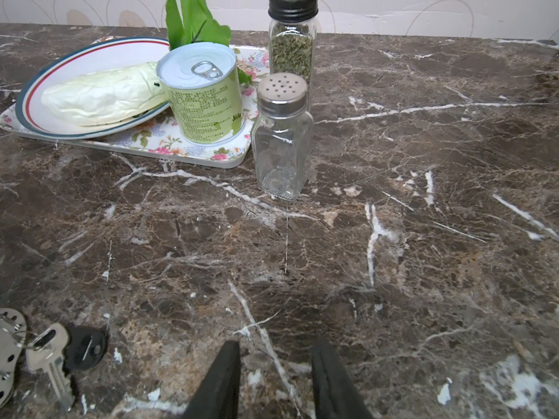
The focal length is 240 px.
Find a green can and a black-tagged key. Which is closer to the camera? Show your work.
Green can: pixel (197, 69), depth ≈ 22.4 cm
Black-tagged key: pixel (84, 352), depth ≈ 16.0 cm
Comparison: 16.0 < 22.4
Closer: black-tagged key
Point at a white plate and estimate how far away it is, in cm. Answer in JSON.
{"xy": [128, 51], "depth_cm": 34.3}
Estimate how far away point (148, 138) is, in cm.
26.7
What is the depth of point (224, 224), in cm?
21.0
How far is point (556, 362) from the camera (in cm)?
14.9
